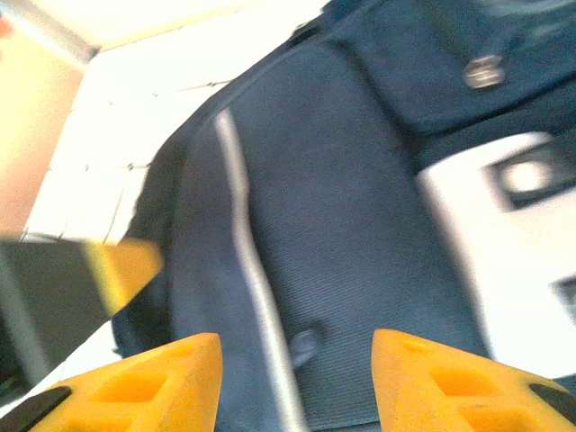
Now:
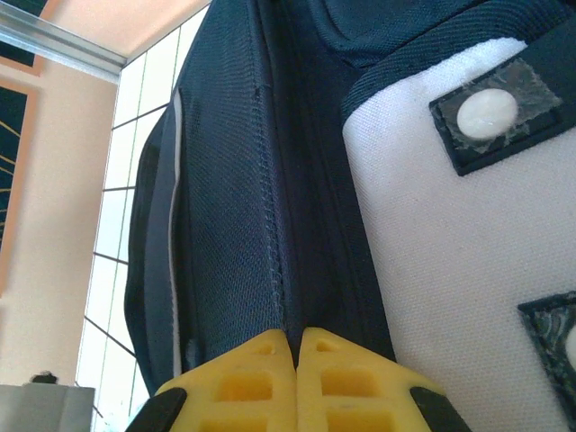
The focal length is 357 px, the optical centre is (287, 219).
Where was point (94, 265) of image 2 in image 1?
hidden
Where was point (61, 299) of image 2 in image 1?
out of view
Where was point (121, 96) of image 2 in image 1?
[89, 81]
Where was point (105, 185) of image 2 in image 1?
[52, 164]
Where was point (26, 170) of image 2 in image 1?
out of view
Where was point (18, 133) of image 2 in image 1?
out of view
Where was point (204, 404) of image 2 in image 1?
on the gripper
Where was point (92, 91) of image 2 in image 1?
[53, 69]
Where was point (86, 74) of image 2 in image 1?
[51, 52]
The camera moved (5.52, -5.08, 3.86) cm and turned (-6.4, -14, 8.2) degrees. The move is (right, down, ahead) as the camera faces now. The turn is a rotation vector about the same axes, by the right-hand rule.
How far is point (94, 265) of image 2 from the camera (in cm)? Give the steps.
Match in image 1: hidden, so can't triangulate
Estimated depth ≈ 54.7 cm
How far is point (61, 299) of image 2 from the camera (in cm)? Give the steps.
Match in image 1: out of view, so can't triangulate
Estimated depth ≈ 57.0 cm
